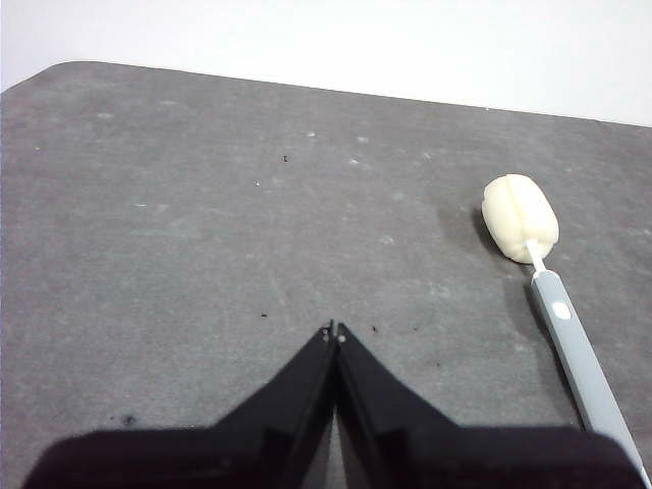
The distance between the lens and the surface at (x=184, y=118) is fifty-five centimetres.
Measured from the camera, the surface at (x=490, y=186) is forty-two centimetres away.
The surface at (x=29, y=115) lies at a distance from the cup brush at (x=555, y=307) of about fifty-five centimetres.
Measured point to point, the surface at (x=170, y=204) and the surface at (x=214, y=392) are twenty centimetres apart.
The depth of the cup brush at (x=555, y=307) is thirty-two centimetres.
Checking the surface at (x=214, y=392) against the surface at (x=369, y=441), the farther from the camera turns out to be the surface at (x=214, y=392).
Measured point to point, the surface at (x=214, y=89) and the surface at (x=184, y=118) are thirteen centimetres apart.
